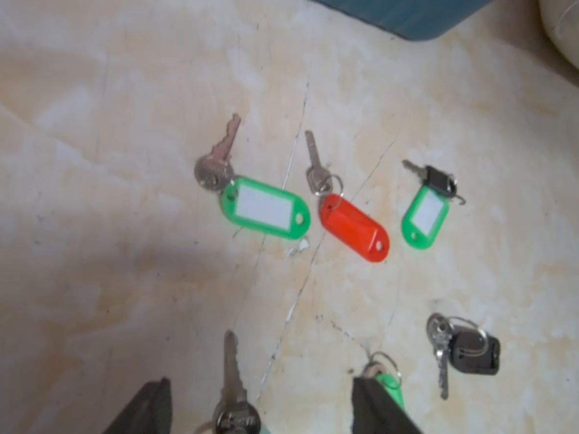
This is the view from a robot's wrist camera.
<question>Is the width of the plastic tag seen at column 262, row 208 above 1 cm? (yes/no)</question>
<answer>Yes.</answer>
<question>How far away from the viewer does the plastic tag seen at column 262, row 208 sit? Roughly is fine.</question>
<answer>16 cm.</answer>
